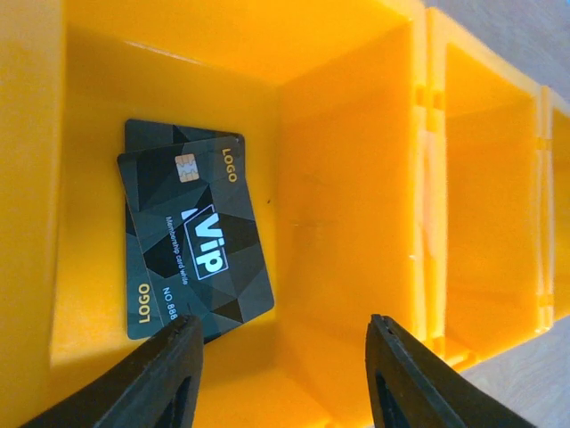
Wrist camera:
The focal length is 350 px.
In the wrist camera, up or down from the end effector centerline, how far is the black card at x=189, y=200?

1.2 cm up

Is the black card at x=189, y=200 left or right of the gripper, and by how much?

4.1 cm left

